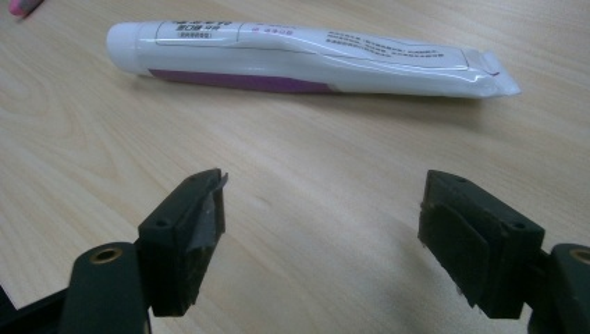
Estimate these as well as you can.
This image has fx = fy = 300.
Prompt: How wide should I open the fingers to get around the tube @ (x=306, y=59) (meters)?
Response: Somewhere near 0.029 m.

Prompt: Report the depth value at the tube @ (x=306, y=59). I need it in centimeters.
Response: The tube @ (x=306, y=59) sits about 14.1 cm away.

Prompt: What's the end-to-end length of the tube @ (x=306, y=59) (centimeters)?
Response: It's 20.3 cm long.

